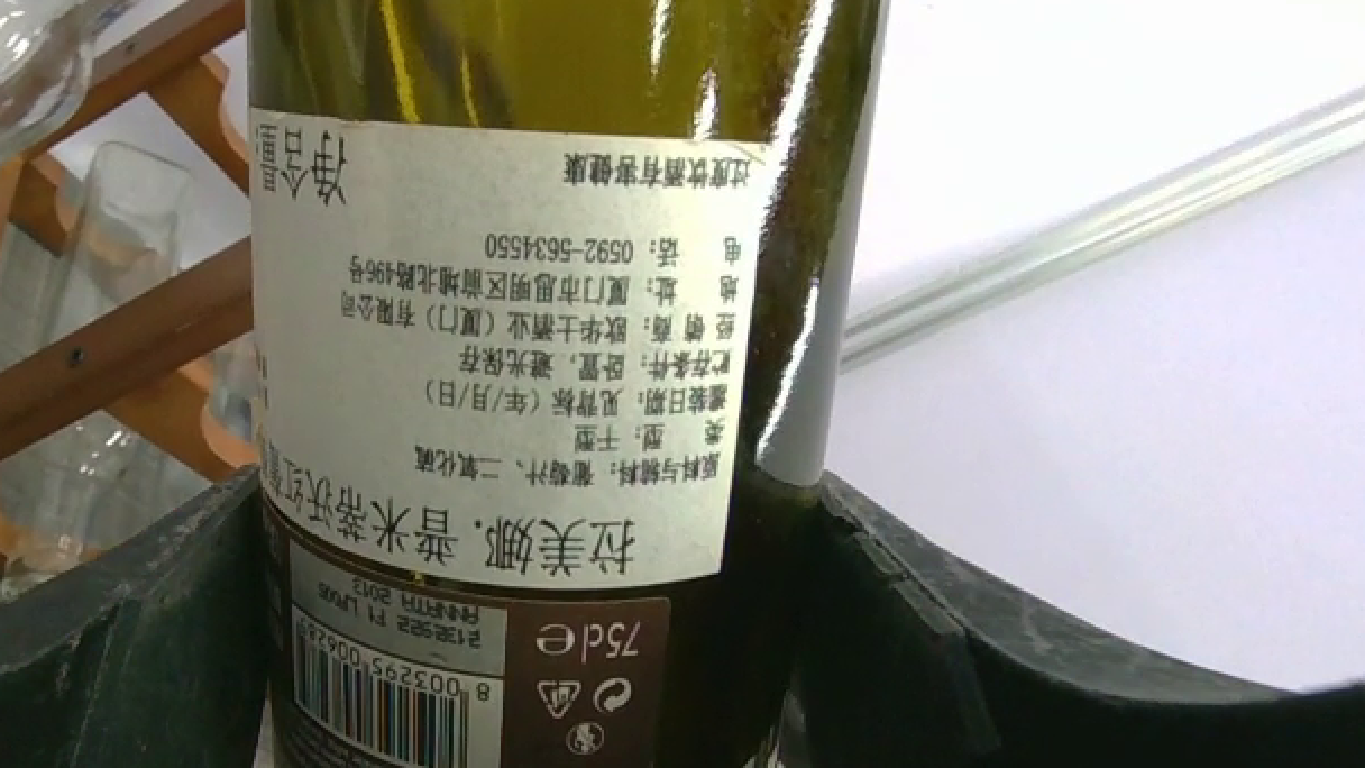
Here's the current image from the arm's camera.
- Looking at this image, is the white label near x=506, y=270 narrow enough for a gripper whose fingers open to 23 mm?
(A) No
(B) Yes
- A
- With respect to the image's vertical axis, is the white label displaced down or up from the bottle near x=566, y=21?
(A) up
(B) down
- B
